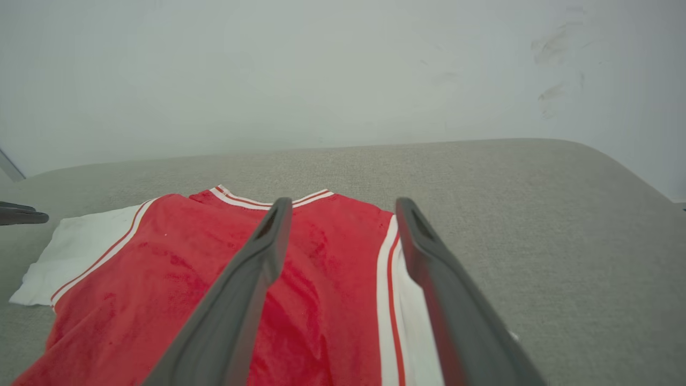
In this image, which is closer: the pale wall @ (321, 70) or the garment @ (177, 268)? garment
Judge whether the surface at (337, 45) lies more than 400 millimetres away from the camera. yes
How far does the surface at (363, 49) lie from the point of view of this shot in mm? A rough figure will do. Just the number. 491
